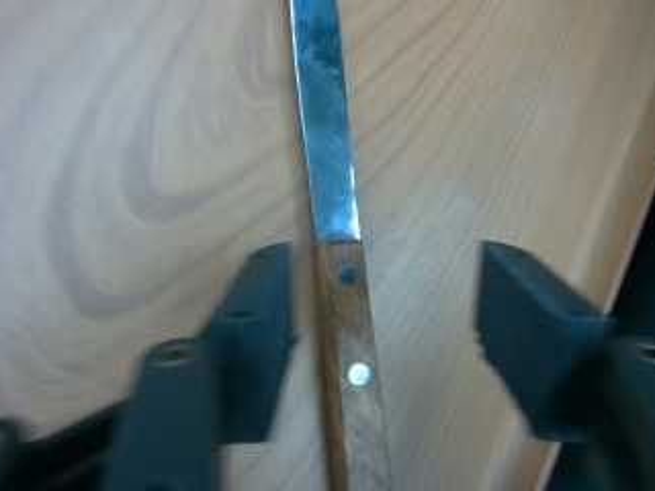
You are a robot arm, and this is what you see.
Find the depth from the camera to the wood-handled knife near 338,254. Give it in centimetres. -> approx. 12.8 centimetres
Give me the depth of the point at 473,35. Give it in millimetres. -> approx. 162 millimetres
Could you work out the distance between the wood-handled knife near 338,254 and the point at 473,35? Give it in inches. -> approx. 4.0 inches
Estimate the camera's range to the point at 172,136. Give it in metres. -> approx. 0.121 metres
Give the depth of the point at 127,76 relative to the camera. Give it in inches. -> approx. 4.7 inches
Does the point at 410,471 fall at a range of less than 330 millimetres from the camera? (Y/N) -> Y
